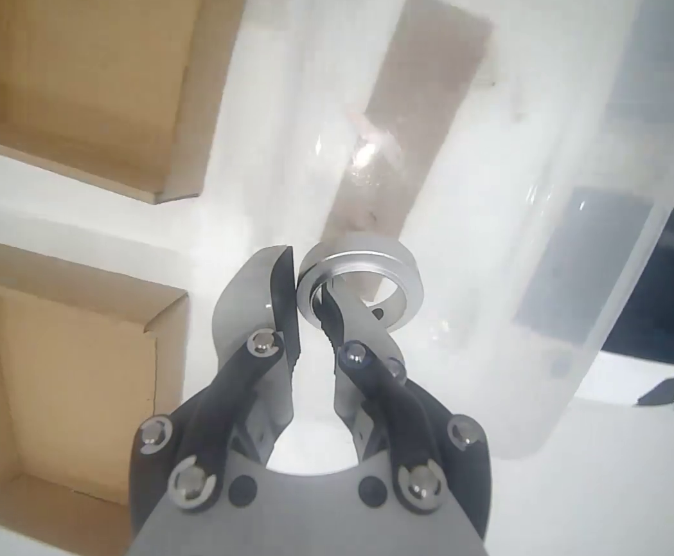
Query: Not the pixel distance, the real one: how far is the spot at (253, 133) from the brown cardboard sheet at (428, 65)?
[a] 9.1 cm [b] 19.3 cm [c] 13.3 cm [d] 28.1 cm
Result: c
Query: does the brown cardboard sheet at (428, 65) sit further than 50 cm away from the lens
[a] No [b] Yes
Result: a
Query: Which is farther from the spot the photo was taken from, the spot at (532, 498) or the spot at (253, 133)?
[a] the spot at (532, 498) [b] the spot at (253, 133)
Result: a
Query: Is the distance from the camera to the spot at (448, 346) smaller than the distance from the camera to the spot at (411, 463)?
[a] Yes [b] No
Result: b
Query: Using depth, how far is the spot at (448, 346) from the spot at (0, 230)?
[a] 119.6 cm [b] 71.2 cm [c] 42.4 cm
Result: c
